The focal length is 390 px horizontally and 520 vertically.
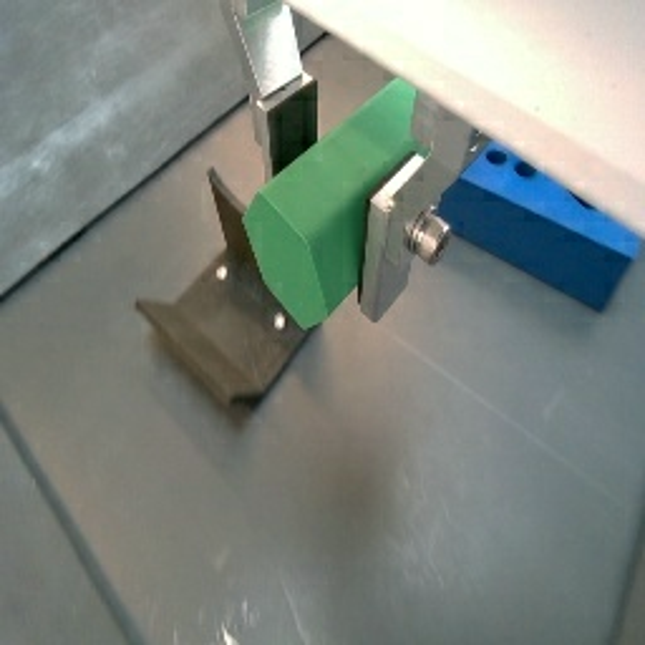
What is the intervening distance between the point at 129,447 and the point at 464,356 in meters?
0.275

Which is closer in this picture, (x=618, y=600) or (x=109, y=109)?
(x=618, y=600)

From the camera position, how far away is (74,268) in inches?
16.24

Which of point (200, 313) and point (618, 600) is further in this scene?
point (200, 313)

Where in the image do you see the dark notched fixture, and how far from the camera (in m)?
(228, 331), 0.346 m

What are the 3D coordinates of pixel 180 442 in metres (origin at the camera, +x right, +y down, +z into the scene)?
(-0.106, 0.071, 0.308)

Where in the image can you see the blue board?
(540, 230)

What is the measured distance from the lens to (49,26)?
43.1cm

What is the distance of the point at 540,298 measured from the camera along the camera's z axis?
343 mm

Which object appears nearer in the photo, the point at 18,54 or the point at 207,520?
the point at 207,520

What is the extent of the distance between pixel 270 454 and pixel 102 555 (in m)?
0.127

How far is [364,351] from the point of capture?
333 mm

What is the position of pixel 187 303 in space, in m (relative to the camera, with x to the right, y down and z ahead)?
(-0.119, -0.013, 0.365)

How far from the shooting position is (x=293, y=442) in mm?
300

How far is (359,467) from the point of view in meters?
0.287

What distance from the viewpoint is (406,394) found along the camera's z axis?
1.020 ft

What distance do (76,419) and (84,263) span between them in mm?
147

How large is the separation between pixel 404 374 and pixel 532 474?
10.5 centimetres

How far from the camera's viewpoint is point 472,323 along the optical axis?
33.7 centimetres
